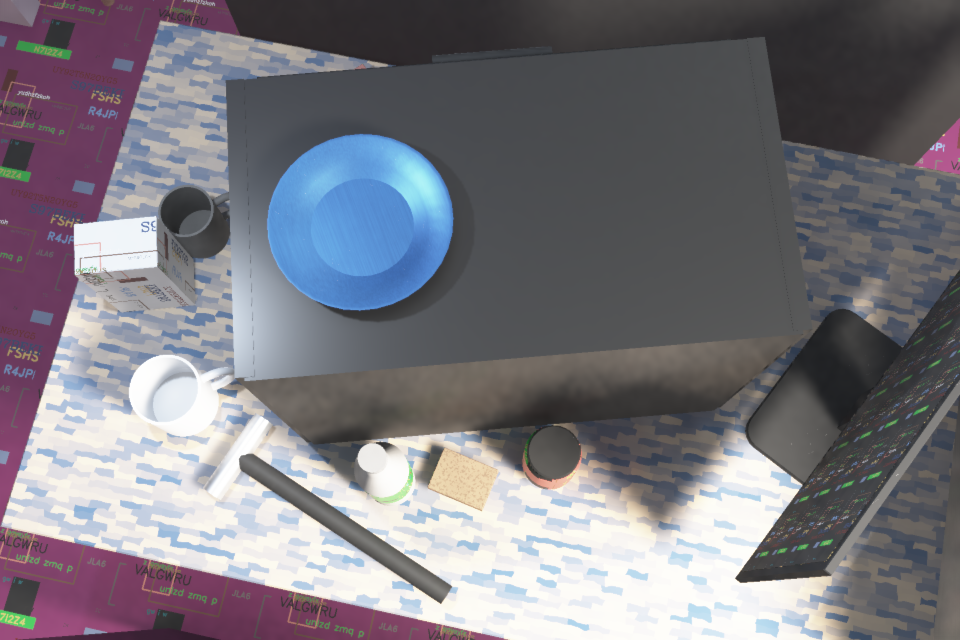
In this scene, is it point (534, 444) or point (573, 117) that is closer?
point (573, 117)

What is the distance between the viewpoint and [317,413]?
46.26 inches

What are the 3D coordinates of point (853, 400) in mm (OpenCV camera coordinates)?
(466, 100, 1382)

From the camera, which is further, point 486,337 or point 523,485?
point 523,485

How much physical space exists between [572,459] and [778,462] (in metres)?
0.278

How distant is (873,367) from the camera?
1.392 m

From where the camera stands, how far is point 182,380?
4.594 feet

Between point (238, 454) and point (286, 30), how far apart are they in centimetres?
82.3

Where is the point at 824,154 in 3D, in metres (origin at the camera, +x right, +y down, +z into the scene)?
(0.458, -0.220, 1.474)

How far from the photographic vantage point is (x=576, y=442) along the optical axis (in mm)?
1274

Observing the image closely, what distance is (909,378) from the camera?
1125 mm

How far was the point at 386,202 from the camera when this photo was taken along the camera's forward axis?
1025 millimetres

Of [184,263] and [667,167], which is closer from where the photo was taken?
[667,167]

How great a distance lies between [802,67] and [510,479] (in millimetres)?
757

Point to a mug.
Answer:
[176,394]

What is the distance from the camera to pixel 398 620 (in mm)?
2224

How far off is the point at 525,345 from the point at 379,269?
150 millimetres

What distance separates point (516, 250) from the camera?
1.017 metres
